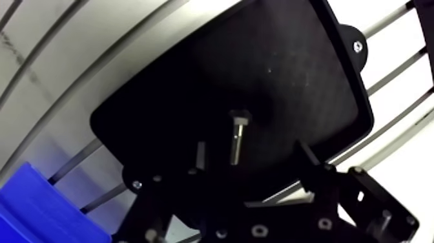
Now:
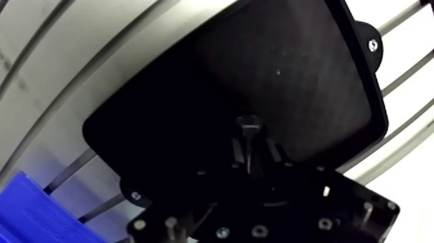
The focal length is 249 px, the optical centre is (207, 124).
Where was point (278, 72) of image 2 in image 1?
[269, 70]
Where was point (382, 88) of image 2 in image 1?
[367, 88]
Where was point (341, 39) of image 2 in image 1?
[327, 41]
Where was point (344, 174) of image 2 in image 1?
[336, 167]
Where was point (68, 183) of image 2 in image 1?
[72, 174]
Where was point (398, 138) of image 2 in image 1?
[386, 134]
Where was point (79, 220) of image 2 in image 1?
[81, 210]
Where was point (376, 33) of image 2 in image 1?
[360, 35]
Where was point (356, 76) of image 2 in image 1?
[343, 75]
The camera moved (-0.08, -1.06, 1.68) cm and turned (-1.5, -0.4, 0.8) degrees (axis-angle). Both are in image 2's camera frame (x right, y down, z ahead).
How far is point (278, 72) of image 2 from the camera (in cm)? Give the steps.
In image 1: (269, 70)
Lens distortion: small
Corrected for the turn = (269, 70) rotated by (1.5, 0.4, -0.8) degrees = (270, 62)
Disparity in y = 62 - 72 = -10 px
Pixels from centre = 62 - 124 = -62 px
Depth = (focal length * move down - pixels from centre * move ahead) / disparity = (249 * (-1.06) - (-62) * 1.68) / (-10) = (-263.94 - (-104.16)) / (-10) = -159.78 / (-10) = 16.0 cm
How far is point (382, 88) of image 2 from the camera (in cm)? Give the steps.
In image 1: (367, 88)
Lens distortion: too large to triangulate
Depth ~ 16.7 cm
